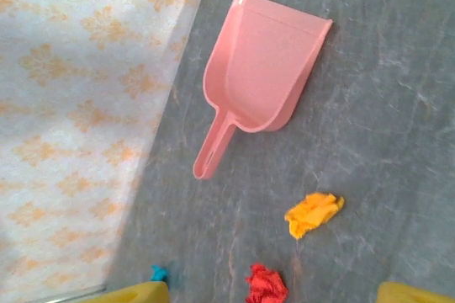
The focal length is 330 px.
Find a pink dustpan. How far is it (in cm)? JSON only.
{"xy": [264, 68], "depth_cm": 35.6}
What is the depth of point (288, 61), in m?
0.331
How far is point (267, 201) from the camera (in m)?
0.362
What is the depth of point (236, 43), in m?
0.387
